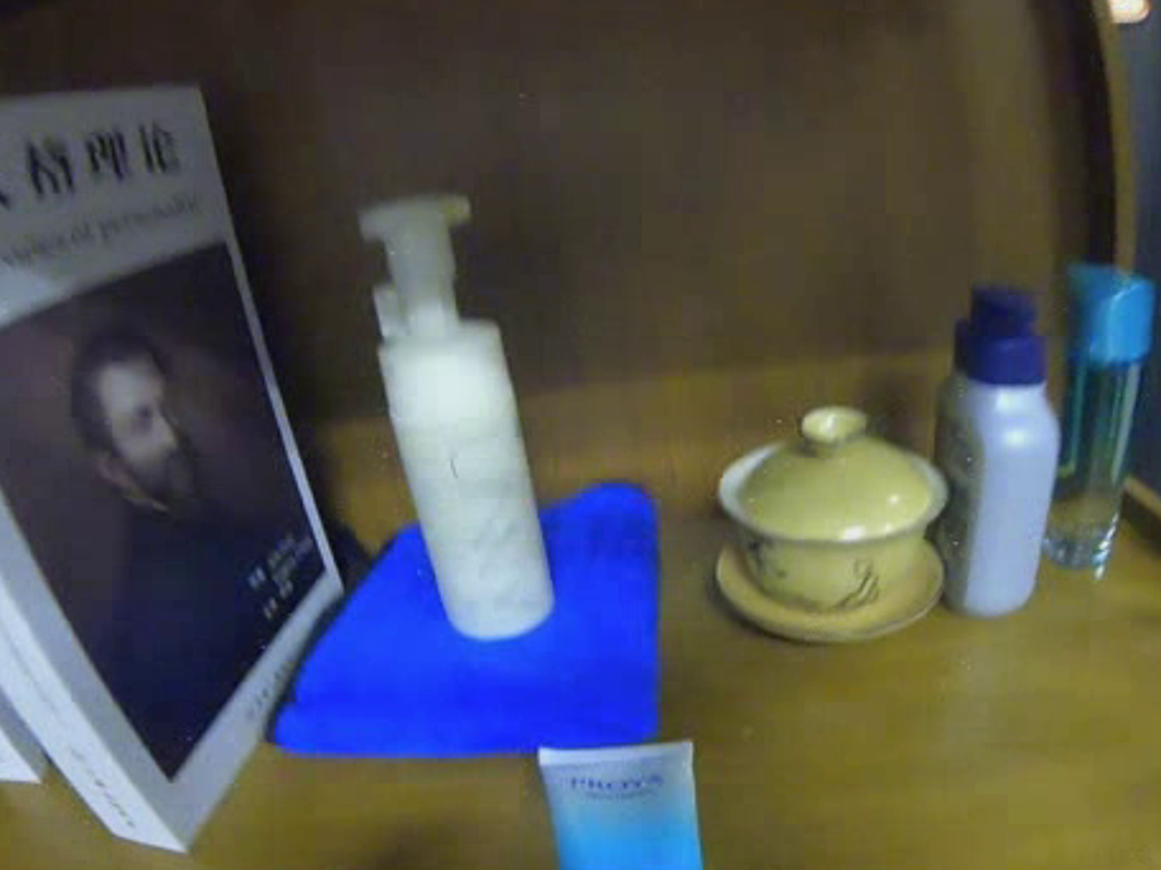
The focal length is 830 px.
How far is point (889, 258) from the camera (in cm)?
33.0
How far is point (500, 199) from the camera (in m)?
0.320
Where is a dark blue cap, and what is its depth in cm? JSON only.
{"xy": [999, 342], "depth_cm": 23.8}
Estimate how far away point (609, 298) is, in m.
0.345
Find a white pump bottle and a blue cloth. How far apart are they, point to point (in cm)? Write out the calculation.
White pump bottle: at (462, 431), depth: about 26.5 cm
Blue cloth: at (469, 660), depth: about 28.9 cm
Gap across the image: about 8.8 cm
Depth gap = 28.9 - 26.5 = 2.4 cm
Distance = sqrt(gap across the image^2 + depth gap^2) = sqrt(8.8^2 + 2.4^2) = 9.1 cm
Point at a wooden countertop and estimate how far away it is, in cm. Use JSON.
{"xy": [1055, 800], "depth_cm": 20.9}
